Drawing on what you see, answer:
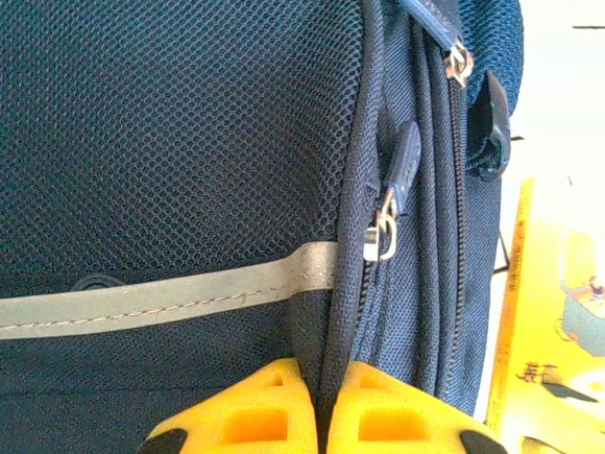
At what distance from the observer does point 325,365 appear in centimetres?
8.0

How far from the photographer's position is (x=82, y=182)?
0.359ft

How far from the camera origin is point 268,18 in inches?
4.41

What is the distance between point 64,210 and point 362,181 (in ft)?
0.26

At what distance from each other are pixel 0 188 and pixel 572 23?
0.48m

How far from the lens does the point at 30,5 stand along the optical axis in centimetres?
11.7

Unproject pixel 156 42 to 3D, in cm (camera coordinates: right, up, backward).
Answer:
(-4.0, 5.1, -11.4)

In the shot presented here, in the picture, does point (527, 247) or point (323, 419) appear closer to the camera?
point (323, 419)

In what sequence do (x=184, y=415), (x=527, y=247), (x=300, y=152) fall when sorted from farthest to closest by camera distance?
1. (x=527, y=247)
2. (x=300, y=152)
3. (x=184, y=415)

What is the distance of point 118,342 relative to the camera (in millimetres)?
106

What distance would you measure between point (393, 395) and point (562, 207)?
326 mm

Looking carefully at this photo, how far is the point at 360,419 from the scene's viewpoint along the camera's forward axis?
0.07 meters

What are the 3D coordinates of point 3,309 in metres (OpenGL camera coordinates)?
(-0.076, -0.021, -0.106)

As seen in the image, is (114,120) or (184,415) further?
(114,120)

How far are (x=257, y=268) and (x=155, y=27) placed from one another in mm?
73

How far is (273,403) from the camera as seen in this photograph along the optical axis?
0.07 m

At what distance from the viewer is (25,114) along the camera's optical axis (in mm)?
113

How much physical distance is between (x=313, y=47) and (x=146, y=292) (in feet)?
0.24

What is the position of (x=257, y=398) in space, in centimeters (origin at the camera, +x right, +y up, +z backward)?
(-0.8, -3.1, -7.3)

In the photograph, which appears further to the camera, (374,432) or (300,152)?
(300,152)

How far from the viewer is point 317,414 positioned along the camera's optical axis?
0.232 feet

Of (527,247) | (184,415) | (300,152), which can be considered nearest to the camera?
(184,415)

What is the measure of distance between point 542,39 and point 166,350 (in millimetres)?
420
